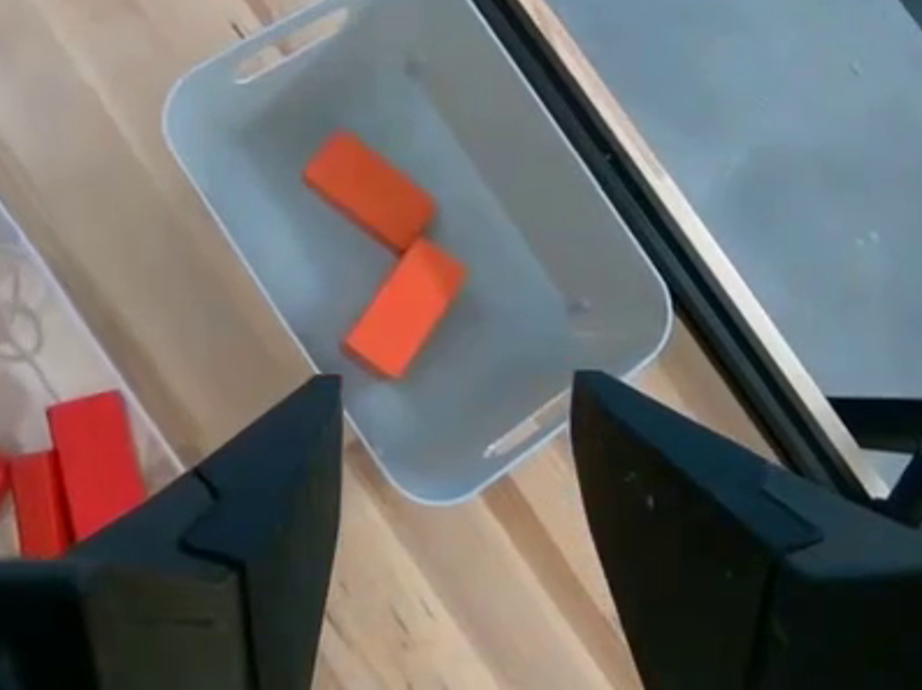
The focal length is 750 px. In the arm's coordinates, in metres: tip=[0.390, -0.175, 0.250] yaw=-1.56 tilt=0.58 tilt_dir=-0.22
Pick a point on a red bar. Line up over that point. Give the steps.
Red bar: pixel (98, 472)
Spot straight below the gripper: (338, 422)
Offset right in the image ≈ -0.102 m
Offset up in the image ≈ -0.022 m
Image right, in the arm's axes = (cos(yaw), sin(yaw)) = (cos(-1.56), sin(-1.56)) = (0.011, -1.000)
Image up, in the arm's axes = (-sin(yaw), cos(yaw)) = (1.000, 0.011)
Move = offset right * image right + offset up * image up = -0.102 * (0.011, -1.000) + (-0.022) * (1.000, 0.011) = (-0.023, 0.102) m
Target = tip + move = (0.390, -0.175) + (-0.023, 0.102) = (0.367, -0.073) m
Distance to move = sqrt((-0.023)^2 + 0.102^2) = 0.105 m
Lined up before moving (within 0.02 m)? 0.105 >= 0.02, so no
